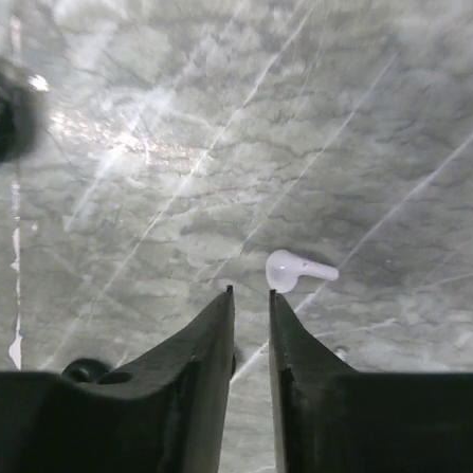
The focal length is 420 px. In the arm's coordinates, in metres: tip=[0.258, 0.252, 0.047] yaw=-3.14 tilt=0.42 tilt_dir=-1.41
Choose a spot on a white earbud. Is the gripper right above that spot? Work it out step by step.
White earbud: pixel (286, 267)
Going straight down, the gripper lands at: (259, 255)
Offset right in the image ~ 0.011 m
Offset up in the image ~ -0.005 m
Image right, in the arm's axes = (cos(yaw), sin(yaw)) = (cos(-3.14), sin(-3.14)) = (-1.000, -0.002)
Image up, in the arm's axes = (-sin(yaw), cos(yaw)) = (0.002, -1.000)
Move = offset right * image right + offset up * image up = 0.011 * (-1.000, -0.002) + (-0.005) * (0.002, -1.000) = (-0.011, 0.005) m
New position = tip + move = (0.258, 0.252) + (-0.011, 0.005) = (0.247, 0.257) m
Distance to move = sqrt((-0.011)**2 + 0.005**2) = 0.012 m
Lined up (within 0.02 m)? 0.012 < 0.02, so yes
